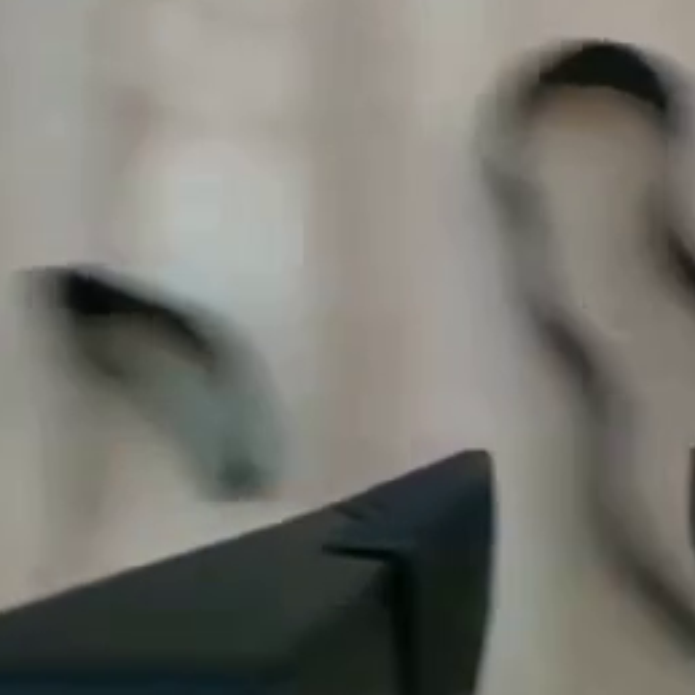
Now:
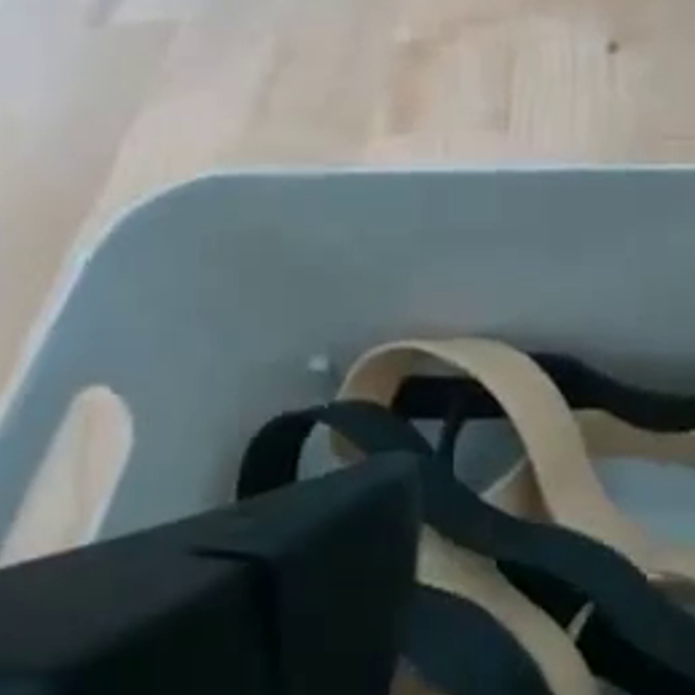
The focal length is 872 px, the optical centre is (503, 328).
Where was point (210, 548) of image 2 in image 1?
on the gripper
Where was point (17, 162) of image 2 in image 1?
out of view
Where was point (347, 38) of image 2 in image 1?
out of view
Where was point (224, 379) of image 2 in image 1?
out of view
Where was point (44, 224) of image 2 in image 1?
out of view
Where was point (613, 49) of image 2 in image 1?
out of view
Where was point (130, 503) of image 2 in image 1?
out of view
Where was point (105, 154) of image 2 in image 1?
out of view
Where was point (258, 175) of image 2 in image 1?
out of view
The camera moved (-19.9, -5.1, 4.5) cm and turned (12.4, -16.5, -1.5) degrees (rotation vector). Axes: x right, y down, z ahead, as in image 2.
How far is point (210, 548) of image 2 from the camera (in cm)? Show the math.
In image 1: it moves with the camera, so can't triangulate
Depth by eye ≈ 6.7 cm
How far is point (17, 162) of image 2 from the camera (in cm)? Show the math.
In image 1: out of view, so can't triangulate
Depth by eye ≈ 31.4 cm
